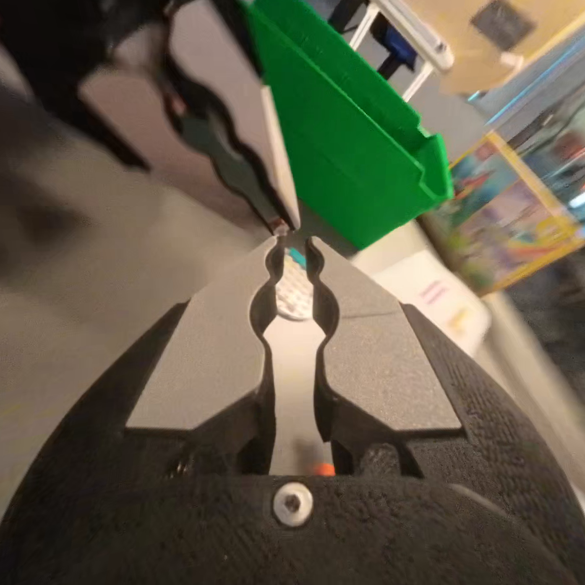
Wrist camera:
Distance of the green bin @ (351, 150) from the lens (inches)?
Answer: Close to 11.1 in.
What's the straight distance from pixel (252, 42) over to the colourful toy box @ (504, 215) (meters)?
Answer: Straight line: 0.440 m.
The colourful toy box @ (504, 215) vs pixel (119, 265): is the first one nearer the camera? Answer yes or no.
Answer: no
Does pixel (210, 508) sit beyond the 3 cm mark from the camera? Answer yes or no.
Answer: yes
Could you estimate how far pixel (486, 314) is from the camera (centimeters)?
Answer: Approximately 48.2 cm.
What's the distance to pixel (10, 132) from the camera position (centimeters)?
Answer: It's about 18.4 cm away.
